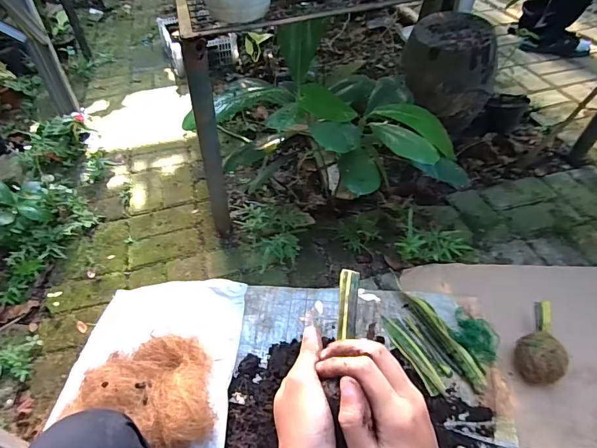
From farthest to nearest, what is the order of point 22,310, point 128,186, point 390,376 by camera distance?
point 128,186 > point 22,310 > point 390,376

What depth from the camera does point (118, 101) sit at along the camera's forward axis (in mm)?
1685

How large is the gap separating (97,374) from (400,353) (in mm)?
618

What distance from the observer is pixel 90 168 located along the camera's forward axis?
1.37 metres

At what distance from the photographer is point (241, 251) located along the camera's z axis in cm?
112.6

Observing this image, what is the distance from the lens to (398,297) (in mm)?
986

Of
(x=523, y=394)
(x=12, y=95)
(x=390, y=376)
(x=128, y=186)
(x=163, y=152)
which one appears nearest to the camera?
(x=390, y=376)

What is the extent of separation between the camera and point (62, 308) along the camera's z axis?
3.251ft

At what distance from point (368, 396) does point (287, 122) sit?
68.4 cm

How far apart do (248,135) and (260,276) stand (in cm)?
63.9

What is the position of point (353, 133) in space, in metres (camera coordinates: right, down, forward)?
(0.119, -0.198, 0.885)

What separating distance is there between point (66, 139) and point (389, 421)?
1599 millimetres

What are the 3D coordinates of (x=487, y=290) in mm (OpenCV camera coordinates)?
(438, 151, 986)

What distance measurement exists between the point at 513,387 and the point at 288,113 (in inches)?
28.62

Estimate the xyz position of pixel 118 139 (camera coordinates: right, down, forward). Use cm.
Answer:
(-69.2, -32.7, 150.1)

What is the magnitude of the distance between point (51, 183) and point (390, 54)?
1595 millimetres

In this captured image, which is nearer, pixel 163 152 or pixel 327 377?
pixel 327 377

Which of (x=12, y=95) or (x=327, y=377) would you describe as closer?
(x=327, y=377)

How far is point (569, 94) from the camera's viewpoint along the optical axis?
160.2cm

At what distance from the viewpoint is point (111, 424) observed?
0.35 meters

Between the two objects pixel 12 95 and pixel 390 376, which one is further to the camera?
pixel 12 95

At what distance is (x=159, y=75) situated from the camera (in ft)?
6.07

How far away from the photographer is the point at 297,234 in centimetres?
114.1
